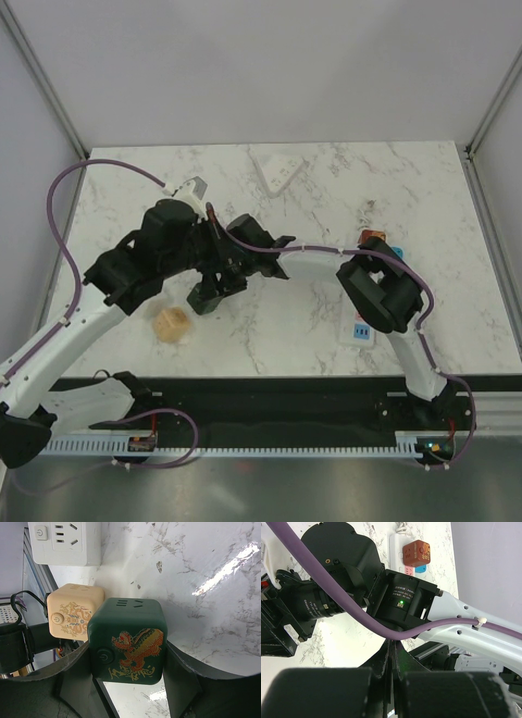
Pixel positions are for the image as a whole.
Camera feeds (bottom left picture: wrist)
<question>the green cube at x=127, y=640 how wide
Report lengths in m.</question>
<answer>Something like 0.054 meters.</answer>
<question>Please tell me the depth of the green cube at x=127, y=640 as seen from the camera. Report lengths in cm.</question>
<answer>10.9 centimeters from the camera.</answer>
